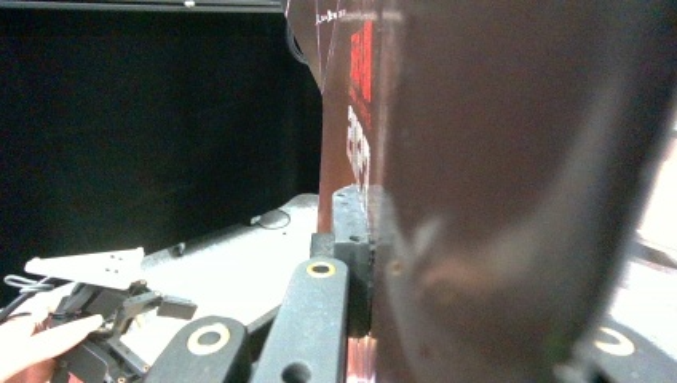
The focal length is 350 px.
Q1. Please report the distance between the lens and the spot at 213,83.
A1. About 1.29 metres.

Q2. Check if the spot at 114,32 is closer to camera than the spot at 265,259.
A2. Yes.

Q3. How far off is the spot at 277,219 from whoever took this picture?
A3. About 1.89 metres.

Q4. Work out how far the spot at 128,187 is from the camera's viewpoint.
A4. About 1.24 metres.

